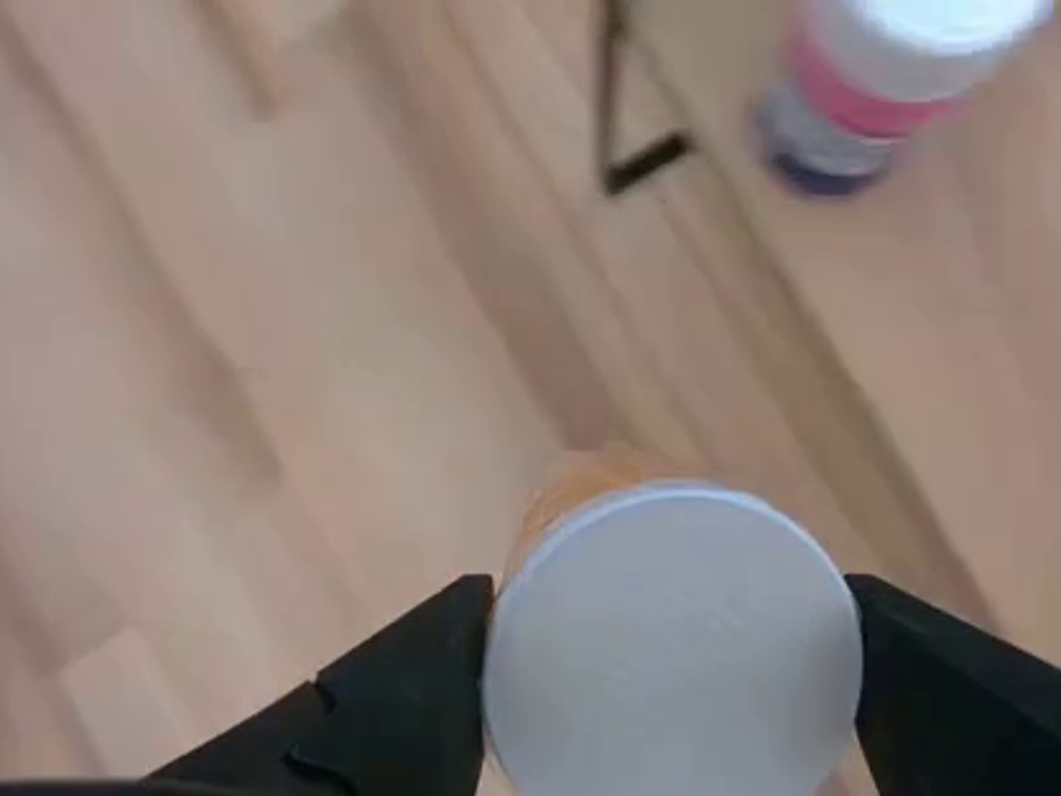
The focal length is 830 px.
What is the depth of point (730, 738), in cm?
9.2
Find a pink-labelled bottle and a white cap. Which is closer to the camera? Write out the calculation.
Pink-labelled bottle: pixel (891, 59), depth ~ 14.2 cm
White cap: pixel (674, 659), depth ~ 9.0 cm
Comparison: 9.0 < 14.2
Closer: white cap
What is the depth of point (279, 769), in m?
0.06
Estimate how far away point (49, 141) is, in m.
0.36
